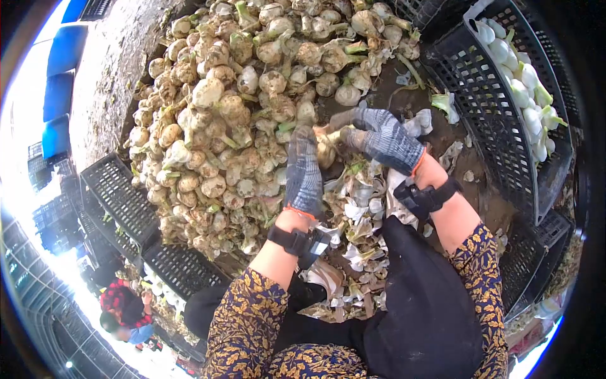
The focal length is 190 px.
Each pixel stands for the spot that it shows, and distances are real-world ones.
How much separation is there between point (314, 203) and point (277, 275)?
112 mm

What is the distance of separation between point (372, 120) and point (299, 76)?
0.584ft

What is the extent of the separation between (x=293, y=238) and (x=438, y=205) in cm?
20.7

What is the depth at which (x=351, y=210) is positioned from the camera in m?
0.44

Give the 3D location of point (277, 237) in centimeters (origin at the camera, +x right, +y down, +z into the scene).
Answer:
(-2.1, 6.8, 26.9)

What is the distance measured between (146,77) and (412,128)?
2.697 ft

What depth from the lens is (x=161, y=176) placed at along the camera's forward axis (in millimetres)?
403

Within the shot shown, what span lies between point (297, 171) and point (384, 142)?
12.2 cm

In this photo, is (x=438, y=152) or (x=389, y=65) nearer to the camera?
(x=389, y=65)

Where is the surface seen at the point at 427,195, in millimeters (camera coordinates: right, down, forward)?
(179, 8, 212)

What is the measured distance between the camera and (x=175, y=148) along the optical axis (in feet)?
1.10

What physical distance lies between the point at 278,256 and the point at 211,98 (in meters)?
0.29

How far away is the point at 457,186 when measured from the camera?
186mm

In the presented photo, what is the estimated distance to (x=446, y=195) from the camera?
192 millimetres

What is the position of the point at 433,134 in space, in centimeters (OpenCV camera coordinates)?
(33.5, -12.9, 35.8)

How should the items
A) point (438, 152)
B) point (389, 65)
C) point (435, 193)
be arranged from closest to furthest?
point (435, 193), point (389, 65), point (438, 152)

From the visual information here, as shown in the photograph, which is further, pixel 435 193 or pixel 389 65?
pixel 389 65

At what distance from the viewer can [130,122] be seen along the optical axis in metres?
0.54

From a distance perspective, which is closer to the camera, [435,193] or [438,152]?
[435,193]

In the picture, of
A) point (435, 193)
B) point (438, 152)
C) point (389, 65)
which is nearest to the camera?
point (435, 193)

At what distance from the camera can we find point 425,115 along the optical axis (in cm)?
33.7

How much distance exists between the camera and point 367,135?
223mm

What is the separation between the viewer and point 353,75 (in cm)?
32.1
